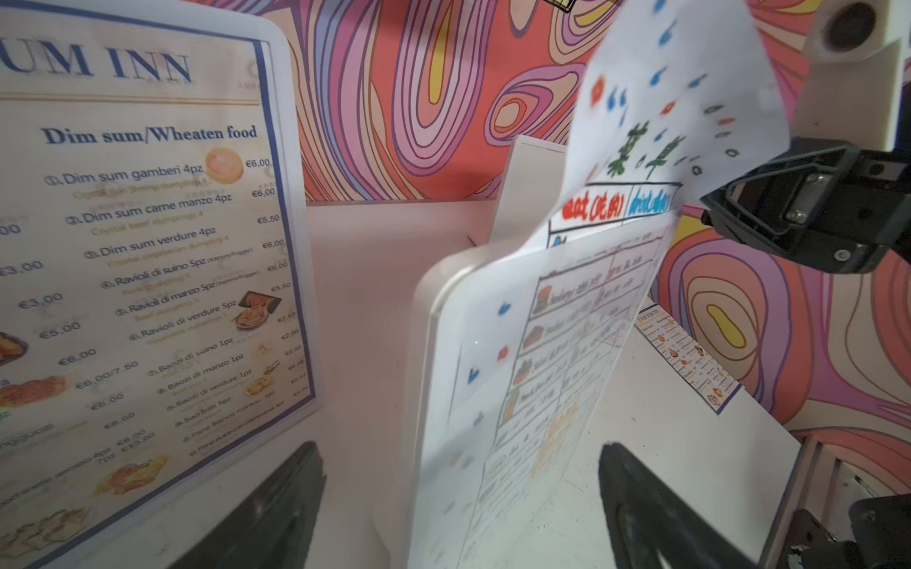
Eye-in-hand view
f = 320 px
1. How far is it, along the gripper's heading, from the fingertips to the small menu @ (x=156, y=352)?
9.1 cm.
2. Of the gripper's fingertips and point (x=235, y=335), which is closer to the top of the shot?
Point (x=235, y=335).
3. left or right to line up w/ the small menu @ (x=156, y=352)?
Left.
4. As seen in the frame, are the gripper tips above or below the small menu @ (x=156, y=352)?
Below.
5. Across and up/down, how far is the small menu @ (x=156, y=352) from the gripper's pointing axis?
Left 18.3 cm and down 3.6 cm.
